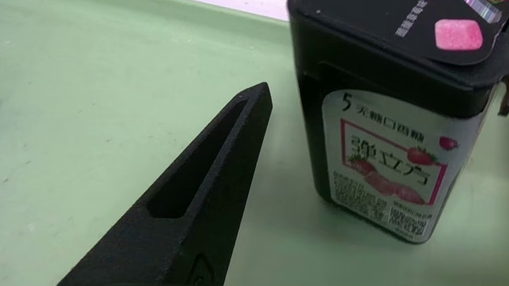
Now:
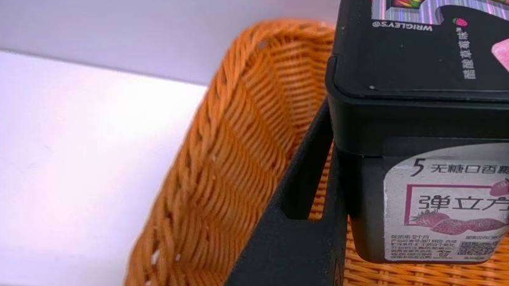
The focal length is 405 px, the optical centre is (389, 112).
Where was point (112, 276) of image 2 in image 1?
hidden
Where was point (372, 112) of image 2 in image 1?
on the gripper
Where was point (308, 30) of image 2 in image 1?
out of view
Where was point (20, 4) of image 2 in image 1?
out of view
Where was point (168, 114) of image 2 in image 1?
out of view
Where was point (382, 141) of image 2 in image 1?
on the gripper
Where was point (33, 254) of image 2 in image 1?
out of view
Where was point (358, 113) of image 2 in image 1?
on the gripper
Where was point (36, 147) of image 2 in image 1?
out of view
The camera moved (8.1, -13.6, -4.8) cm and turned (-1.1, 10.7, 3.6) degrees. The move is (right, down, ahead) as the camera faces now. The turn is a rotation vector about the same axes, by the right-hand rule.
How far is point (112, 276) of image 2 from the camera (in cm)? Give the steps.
Match in image 1: hidden, so can't triangulate
Depth by eye ≈ 22.9 cm
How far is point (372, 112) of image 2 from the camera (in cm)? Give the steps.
Match in image 1: it moves with the camera, so can't triangulate
Depth by eye ≈ 6.6 cm
